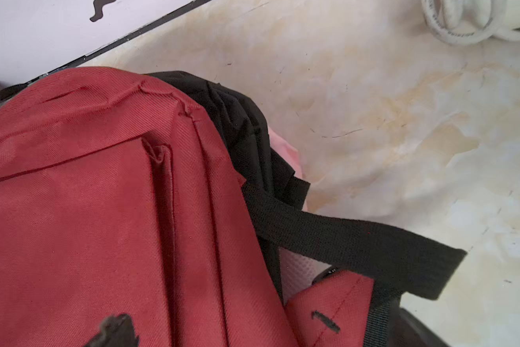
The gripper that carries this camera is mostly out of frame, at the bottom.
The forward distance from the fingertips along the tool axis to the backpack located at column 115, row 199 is 9 centimetres.
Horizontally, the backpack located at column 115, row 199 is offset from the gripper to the left.
